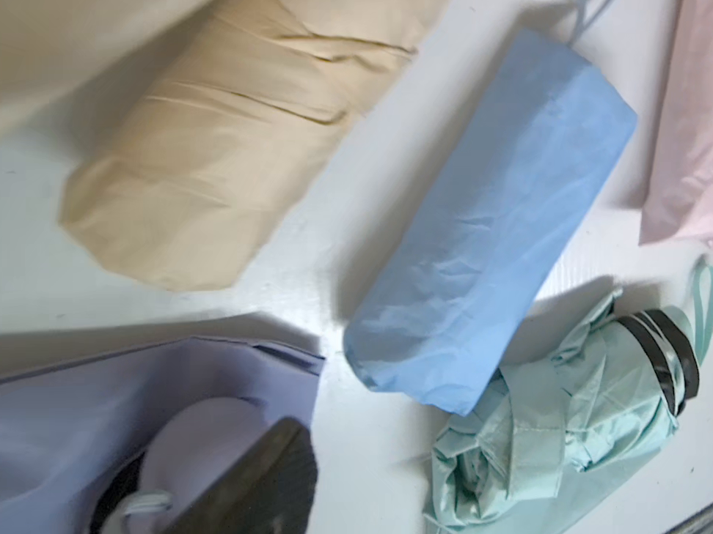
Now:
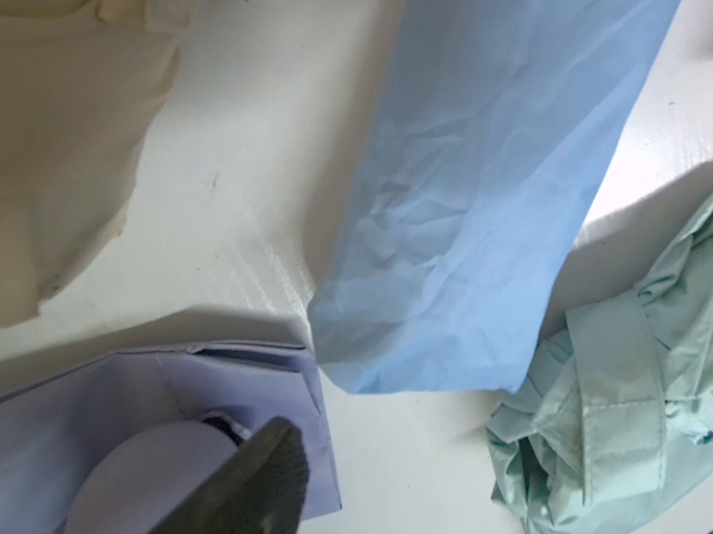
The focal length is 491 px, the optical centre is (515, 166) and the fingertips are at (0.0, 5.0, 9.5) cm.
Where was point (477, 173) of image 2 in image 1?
[491, 250]
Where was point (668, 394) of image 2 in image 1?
[568, 426]
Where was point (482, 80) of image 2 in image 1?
[506, 197]
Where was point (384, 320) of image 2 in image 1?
[414, 335]
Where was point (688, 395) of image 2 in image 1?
[580, 428]
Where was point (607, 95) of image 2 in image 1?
[565, 220]
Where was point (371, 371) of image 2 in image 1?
[395, 370]
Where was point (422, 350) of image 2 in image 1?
[432, 360]
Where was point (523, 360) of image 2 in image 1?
[481, 386]
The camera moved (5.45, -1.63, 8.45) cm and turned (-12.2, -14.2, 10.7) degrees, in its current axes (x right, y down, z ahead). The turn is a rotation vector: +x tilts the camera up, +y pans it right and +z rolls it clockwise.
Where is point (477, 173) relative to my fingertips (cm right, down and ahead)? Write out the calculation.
Same point in image 1: (491, 250)
Lens distortion: small
With the camera's turn undone = (491, 250) rotated by (12.2, 14.2, -10.7) degrees = (620, 137)
Shift in x = 620 - 477 = 143 px
Pixels from centre = 620 - 515 = 105 px
Depth = (focal length * move right - pixels from centre * move ahead) / shift = (491 * 5.45 - 105 * 8.45) / 143 = (2675.95 - 887.25) / 143 = 1788.7 / 143 = 12.5 cm
Right of the camera = (x - centre x) * depth / focal length = (477 - 515) * 12.5 / 491 = -1.0 cm
Down from the camera = (y - centre y) * depth / focal length = (173 - 166) * 12.5 / 491 = 0.2 cm
Offset = (right, down, depth) - fingertips = (-1.0, 0.2, 12.5) - (0.0, 5.0, 9.5) = (-1.0, -4.8, 3.0) cm
Is that point where the fingertips would close? no
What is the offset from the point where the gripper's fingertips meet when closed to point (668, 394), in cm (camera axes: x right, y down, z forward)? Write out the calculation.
Same point in image 1: (568, 426)
Lens distortion: small, but non-square pixels can throw off triangulation
Depth by eye: about 16.9 cm
Right of the camera: about 5.3 cm
Down from the camera: about 7.4 cm
Offset = (right, down, depth) - fingertips = (5.3, 7.4, 16.9) - (0.0, 5.0, 9.5) = (5.3, 2.4, 7.4) cm
Is that point where the fingertips would close? no
